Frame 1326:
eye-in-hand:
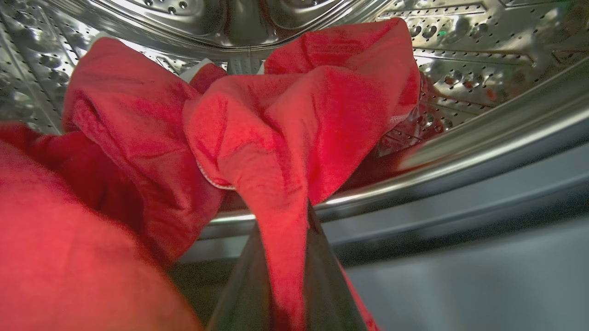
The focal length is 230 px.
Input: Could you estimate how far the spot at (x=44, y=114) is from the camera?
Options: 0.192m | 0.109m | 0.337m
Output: 0.192m
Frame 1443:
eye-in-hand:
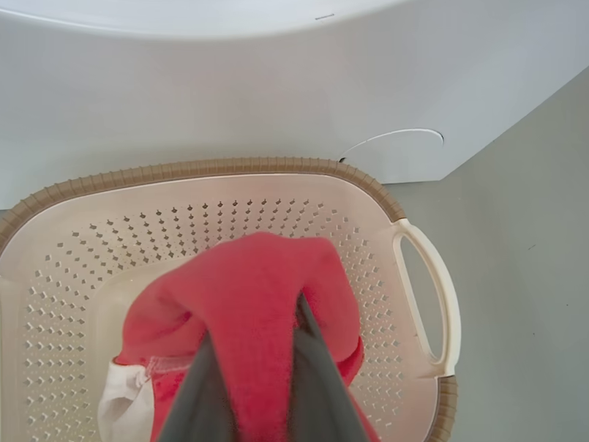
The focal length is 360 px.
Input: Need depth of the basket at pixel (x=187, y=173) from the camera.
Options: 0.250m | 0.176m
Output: 0.250m
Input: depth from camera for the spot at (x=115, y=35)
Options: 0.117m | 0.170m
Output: 0.170m
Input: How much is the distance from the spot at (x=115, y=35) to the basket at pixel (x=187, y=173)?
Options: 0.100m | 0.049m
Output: 0.100m
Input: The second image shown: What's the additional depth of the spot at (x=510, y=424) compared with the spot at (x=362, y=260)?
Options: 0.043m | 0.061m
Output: 0.061m
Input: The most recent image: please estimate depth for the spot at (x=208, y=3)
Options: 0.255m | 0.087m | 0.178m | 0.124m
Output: 0.178m
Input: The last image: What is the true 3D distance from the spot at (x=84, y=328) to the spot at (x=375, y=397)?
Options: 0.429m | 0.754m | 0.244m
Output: 0.244m
